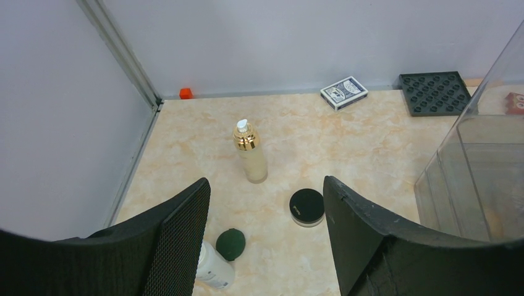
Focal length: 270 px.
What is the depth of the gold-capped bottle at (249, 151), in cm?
45.8
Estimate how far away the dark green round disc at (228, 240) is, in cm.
47.2
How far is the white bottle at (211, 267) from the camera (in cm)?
36.8
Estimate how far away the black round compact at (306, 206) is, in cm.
47.4
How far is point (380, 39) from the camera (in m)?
0.57
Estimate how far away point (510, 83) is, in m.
0.25
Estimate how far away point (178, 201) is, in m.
0.10
